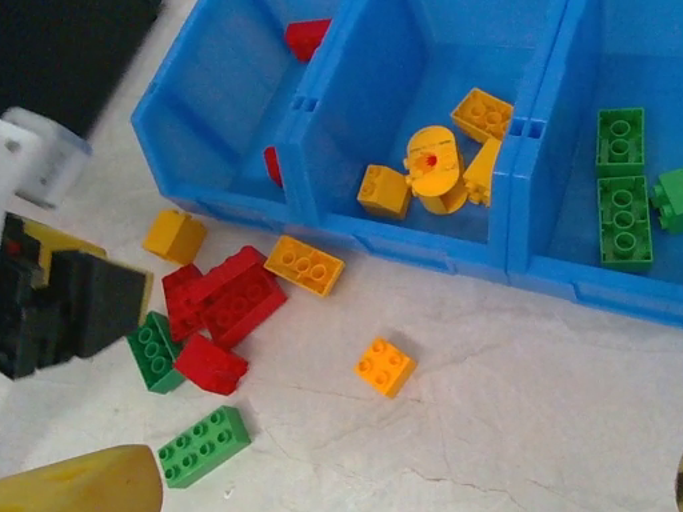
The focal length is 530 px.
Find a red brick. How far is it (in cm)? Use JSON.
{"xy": [307, 40], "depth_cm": 49.9}
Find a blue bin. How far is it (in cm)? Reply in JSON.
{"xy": [656, 303], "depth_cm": 30.3}
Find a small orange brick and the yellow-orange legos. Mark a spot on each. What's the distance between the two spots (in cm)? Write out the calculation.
Small orange brick: pixel (386, 364), depth ≈ 36.8 cm
Yellow-orange legos: pixel (483, 114), depth ≈ 41.7 cm
Offset in the image plane ≈ 20.6 cm
Depth offset = 41.7 - 36.8 = 4.9 cm
Straight-line distance = sqrt(offset in the image plane^2 + depth offset^2) = sqrt(20.6^2 + 4.9^2) = 21.2 cm
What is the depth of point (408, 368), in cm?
37.1
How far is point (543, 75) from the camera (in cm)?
30.8
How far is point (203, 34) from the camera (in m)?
0.44
